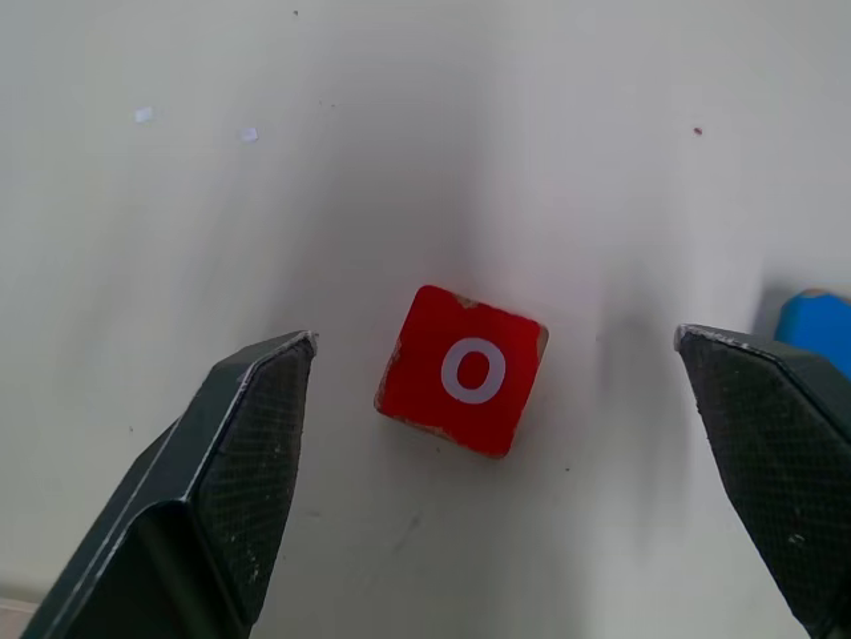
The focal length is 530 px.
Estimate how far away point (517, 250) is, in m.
0.129
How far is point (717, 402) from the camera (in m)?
0.087
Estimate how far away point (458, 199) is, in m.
0.134
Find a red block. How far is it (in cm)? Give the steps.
Location: (466, 360)
Opposite edges: (396, 345), (528, 395)
Size in pixels = sqrt((528 - 396)^2 + (395 - 345)^2) = 141 px
Actual size: about 3.0 cm
Depth = focal length * actual size / size in pixels = 530 * 3.0 / 141 = 11.3 cm
